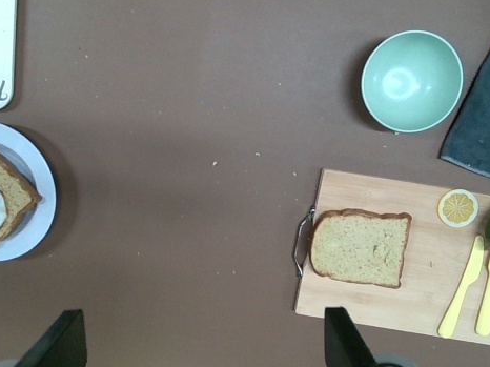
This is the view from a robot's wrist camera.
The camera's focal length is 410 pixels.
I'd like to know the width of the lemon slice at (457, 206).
Approximately 5.9 cm
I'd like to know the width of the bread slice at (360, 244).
Approximately 14.1 cm
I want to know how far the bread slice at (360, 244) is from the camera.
Approximately 60.3 cm
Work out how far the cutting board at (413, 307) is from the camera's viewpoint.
Approximately 63.5 cm
